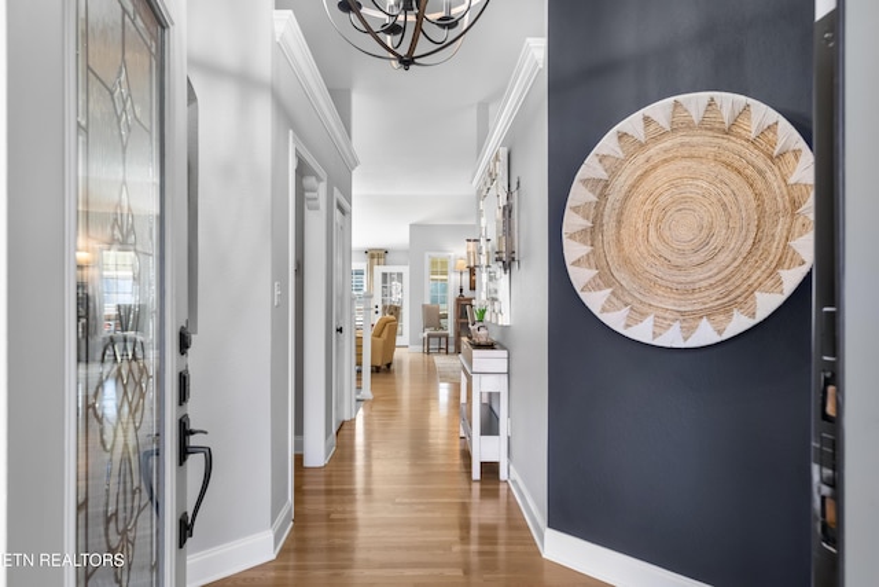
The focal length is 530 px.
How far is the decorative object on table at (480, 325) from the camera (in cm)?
370.3
